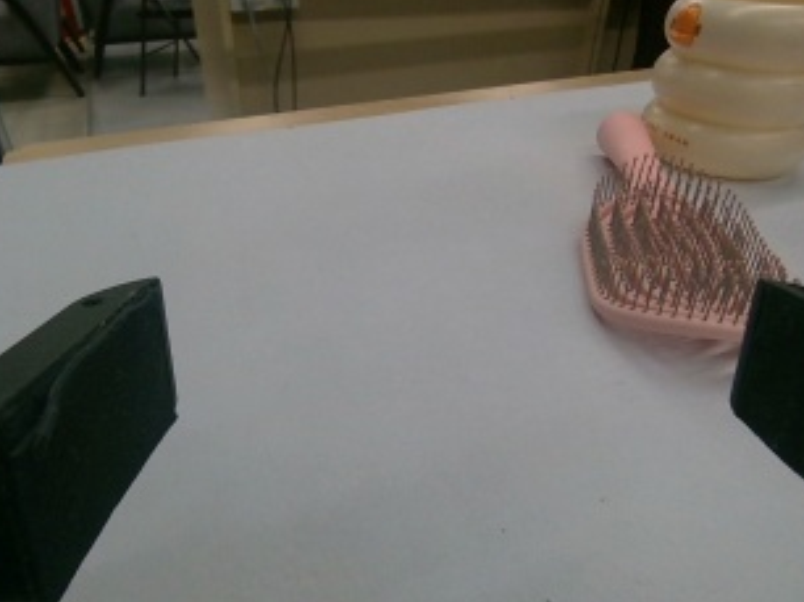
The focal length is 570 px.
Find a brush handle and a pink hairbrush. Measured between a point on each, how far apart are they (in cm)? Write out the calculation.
Brush handle: at (621, 135), depth ≈ 35.6 cm
Pink hairbrush: at (676, 253), depth ≈ 25.9 cm
Gap across the image ≈ 8.2 cm
Depth gap = 35.6 - 25.9 = 9.7 cm
Straight-line distance = √(gap across the image² + depth gap²) = √(8.2² + 9.7²) = 12.7 cm
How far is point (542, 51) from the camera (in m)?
1.77
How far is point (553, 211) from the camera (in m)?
0.32
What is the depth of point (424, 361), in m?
0.21
